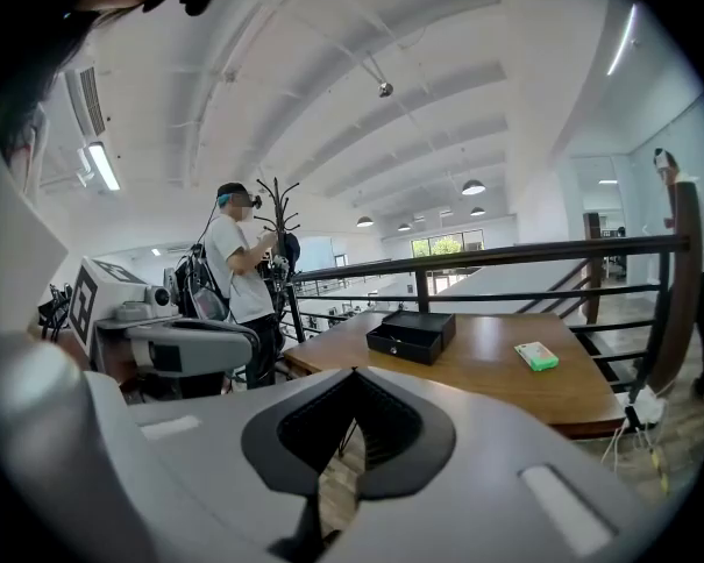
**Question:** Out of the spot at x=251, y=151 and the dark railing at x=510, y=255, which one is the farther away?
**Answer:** spot at x=251, y=151

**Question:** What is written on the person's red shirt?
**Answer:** The shirt is white, not red.

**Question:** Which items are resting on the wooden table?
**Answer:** A black box and a small green-and-white item.

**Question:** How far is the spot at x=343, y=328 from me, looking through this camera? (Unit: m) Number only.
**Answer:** 0.85

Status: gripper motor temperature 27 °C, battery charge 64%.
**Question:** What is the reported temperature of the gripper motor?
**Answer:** The gripper motor temperature is reported as 27 °C.

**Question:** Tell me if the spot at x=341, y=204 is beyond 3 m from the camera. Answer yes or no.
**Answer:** yes

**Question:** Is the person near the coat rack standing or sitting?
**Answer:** The person is standing.

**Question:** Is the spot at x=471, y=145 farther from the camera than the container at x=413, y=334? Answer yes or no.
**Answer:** yes

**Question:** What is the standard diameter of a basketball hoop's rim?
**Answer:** A standard basketball rim has an inner diameter of 18 inches, or about 46 centimetres.

